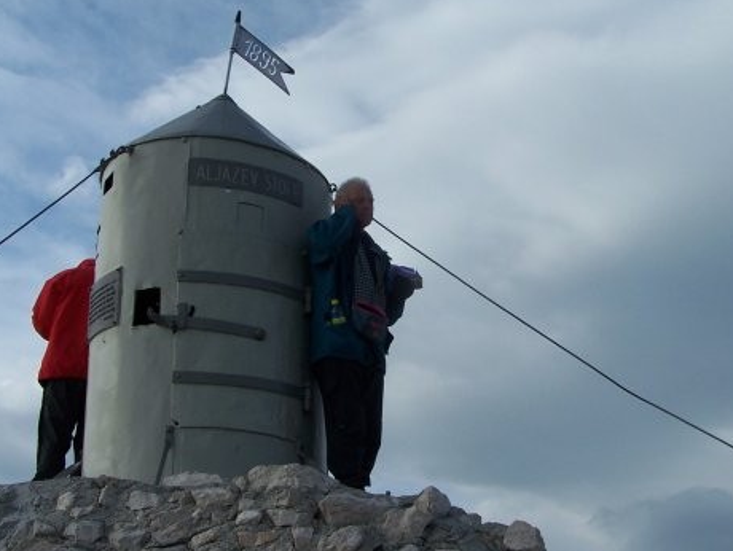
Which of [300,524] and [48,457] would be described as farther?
[48,457]

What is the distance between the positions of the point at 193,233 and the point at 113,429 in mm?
1333

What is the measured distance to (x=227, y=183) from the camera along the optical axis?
8316 millimetres

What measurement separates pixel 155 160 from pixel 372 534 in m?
3.25

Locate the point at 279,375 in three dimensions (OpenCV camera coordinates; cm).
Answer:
(-55, 63, 808)

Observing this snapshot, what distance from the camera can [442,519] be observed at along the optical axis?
21.7 feet

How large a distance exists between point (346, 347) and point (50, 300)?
2.48 metres

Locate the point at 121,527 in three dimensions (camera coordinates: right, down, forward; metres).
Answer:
(-1.31, 1.35, 6.83)

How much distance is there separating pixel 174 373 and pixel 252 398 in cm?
51

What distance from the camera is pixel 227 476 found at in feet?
25.2

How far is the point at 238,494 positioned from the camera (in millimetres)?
6886

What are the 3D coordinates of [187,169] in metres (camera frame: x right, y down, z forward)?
(-1.17, -0.69, 8.34)

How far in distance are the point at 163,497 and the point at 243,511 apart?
0.58 m

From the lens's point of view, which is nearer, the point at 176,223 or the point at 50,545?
the point at 50,545

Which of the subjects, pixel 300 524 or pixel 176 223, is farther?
pixel 176 223

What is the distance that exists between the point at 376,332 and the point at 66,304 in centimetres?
243

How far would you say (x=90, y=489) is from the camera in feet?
23.7

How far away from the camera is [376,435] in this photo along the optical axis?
8.32 m

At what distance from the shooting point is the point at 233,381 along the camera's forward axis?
25.9 feet

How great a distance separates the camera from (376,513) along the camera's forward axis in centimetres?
663

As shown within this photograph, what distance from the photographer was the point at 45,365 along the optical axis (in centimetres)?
906
